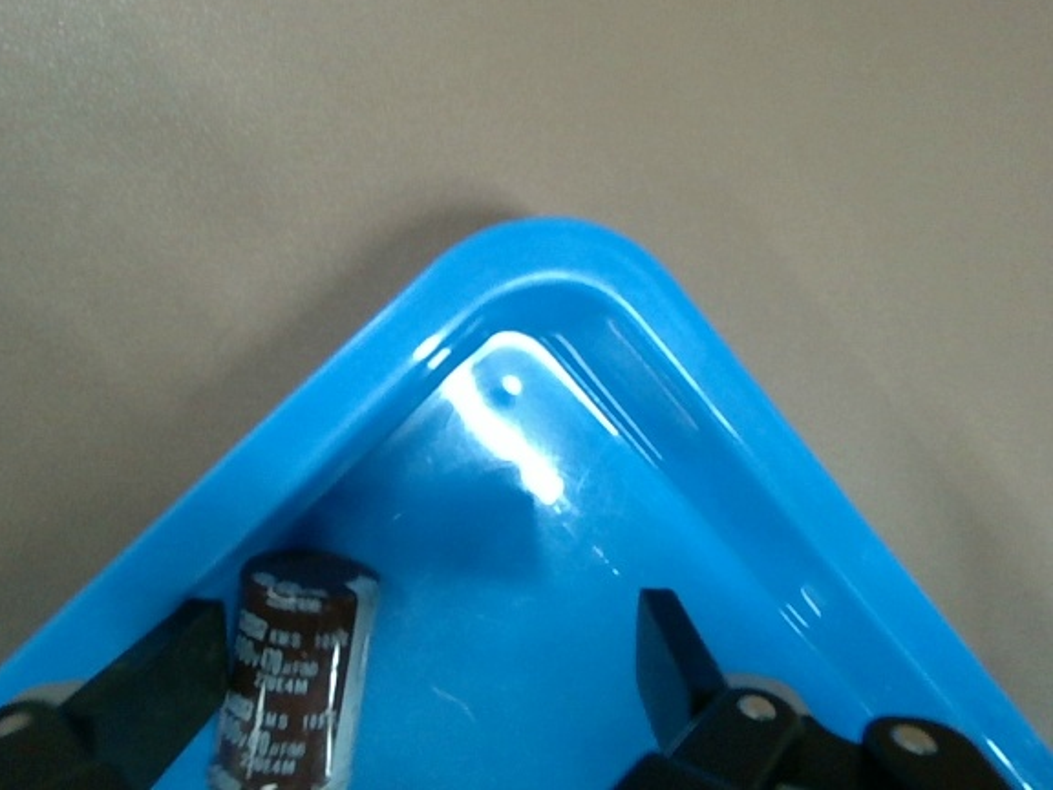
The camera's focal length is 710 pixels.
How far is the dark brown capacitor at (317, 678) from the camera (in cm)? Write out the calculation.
Real span ≈ 2.8 cm
Edge pixels: (232, 664), (364, 686)
Apparent span = √((364 − 232)² + (686 − 664)²) = 134 px
Distance = focal length × real span ÷ apparent span = 710 × 2.8 ÷ 134 = 14.8 cm
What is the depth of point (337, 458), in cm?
14.3
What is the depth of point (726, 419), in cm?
15.7
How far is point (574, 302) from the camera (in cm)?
15.4
